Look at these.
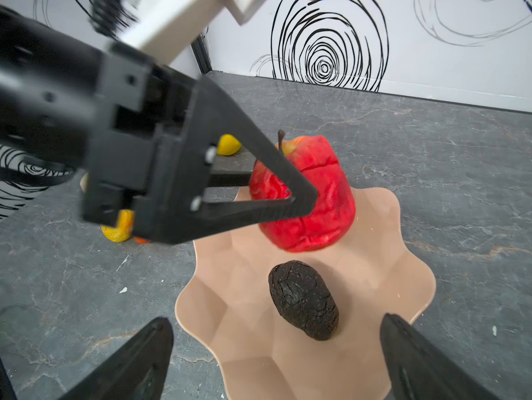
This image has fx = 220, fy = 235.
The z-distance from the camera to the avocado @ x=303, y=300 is 21cm.
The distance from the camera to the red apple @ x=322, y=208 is 13cm.
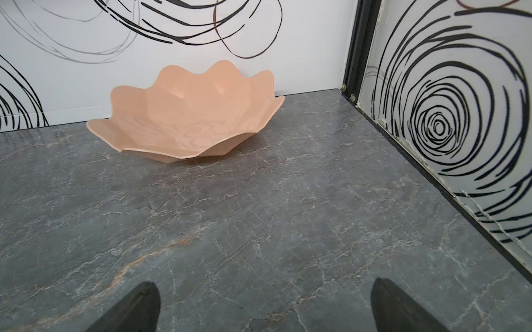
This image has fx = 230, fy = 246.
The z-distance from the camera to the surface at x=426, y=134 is 35cm.
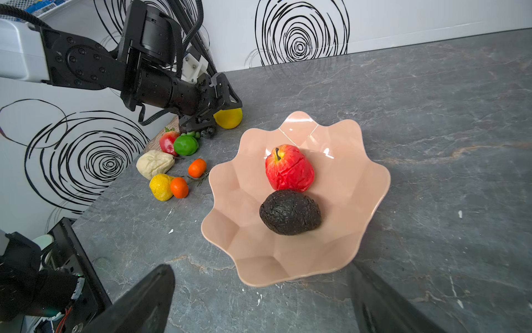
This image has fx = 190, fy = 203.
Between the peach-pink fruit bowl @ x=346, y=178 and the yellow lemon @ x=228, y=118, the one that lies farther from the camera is the yellow lemon.
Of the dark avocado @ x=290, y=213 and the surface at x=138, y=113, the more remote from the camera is the surface at x=138, y=113.
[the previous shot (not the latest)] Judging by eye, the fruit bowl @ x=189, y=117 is 38cm from the camera.
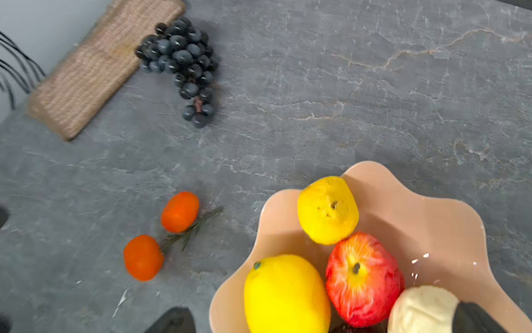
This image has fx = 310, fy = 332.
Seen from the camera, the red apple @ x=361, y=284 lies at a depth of 25cm.
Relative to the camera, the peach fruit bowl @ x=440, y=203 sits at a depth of 26cm.
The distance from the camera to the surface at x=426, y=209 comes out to 27cm.
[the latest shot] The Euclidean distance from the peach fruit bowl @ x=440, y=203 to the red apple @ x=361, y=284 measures 10cm.
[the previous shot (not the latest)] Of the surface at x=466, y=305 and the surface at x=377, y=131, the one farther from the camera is the surface at x=377, y=131.
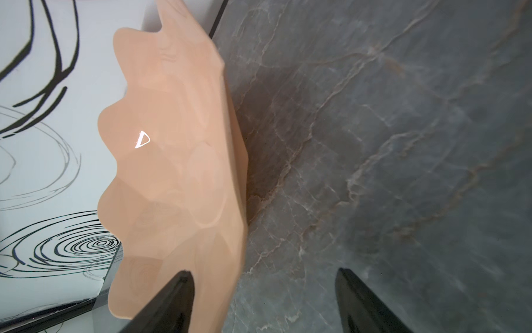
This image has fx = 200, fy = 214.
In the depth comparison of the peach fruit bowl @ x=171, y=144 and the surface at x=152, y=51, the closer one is the surface at x=152, y=51.
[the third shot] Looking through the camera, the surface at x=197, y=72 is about 40cm away.
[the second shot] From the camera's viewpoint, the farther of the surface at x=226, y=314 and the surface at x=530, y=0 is the surface at x=530, y=0.
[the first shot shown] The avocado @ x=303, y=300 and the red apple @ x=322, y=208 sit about 11cm from each other.
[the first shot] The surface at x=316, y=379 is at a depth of 18cm.
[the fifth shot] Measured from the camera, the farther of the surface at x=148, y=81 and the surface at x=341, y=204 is the surface at x=148, y=81.
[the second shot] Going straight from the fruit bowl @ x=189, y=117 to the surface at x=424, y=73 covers 37cm.
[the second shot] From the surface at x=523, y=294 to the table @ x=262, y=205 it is 23cm.
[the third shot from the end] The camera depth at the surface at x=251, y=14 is 62cm.
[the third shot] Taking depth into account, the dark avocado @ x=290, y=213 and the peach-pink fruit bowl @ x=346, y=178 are 10cm apart.
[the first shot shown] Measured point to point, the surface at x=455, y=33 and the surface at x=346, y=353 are 54cm apart.
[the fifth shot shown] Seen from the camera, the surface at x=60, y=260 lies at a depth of 46cm.
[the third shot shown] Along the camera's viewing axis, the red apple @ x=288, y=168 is 26cm out.
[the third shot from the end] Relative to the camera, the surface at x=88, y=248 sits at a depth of 43cm.
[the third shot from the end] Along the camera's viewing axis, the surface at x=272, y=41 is 64cm out.
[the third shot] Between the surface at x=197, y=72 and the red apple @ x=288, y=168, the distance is 29cm.
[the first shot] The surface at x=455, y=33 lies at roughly 40cm from the camera.
